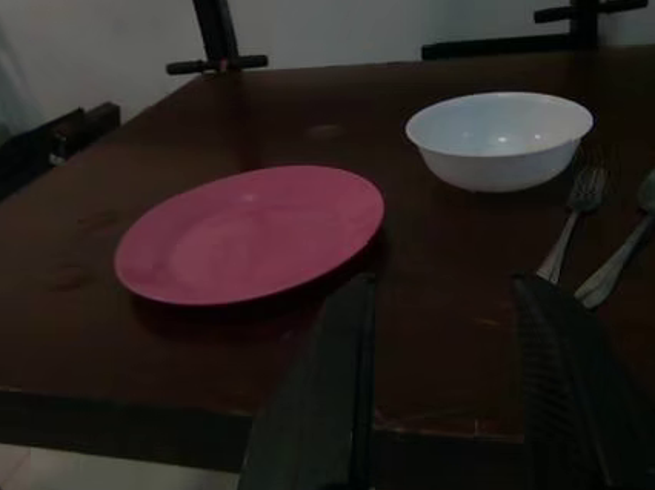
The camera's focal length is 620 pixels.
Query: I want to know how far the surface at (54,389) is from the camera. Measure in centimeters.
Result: 35.2 cm.
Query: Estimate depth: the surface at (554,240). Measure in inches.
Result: 15.1 in.
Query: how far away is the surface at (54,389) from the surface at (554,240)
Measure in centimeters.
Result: 30.2 cm.
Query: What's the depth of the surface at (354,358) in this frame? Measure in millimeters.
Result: 80 mm.
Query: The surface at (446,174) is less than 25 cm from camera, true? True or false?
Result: False.
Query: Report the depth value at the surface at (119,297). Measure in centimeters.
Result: 41.9 cm.
